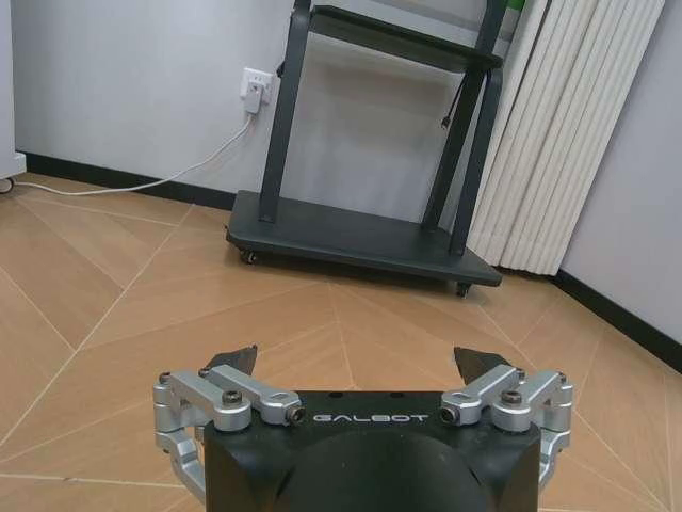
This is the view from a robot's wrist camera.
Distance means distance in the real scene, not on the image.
Euclidean distance the point at (348, 273) to the point at (616, 274): 0.8 metres
closer one (the point at (348, 273), the point at (409, 150)): the point at (348, 273)
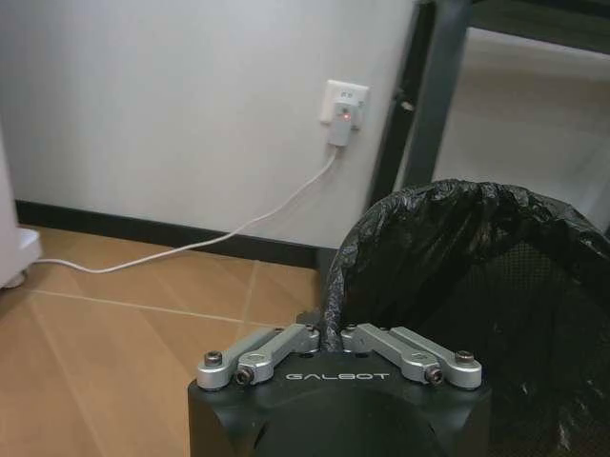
Euclidean distance the point at (509, 344) to the wall socket near (343, 104): 0.6 metres
closer one (the bin near (467, 287), the wall socket near (343, 104)): the bin
